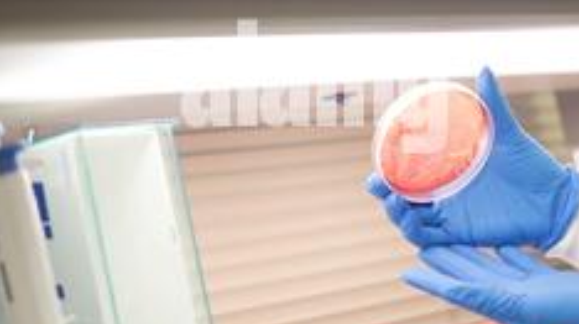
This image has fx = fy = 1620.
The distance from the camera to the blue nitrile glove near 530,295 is 4 ft.
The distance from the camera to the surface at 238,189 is 5 ft.
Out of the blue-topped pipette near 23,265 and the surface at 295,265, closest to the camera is the blue-topped pipette near 23,265.
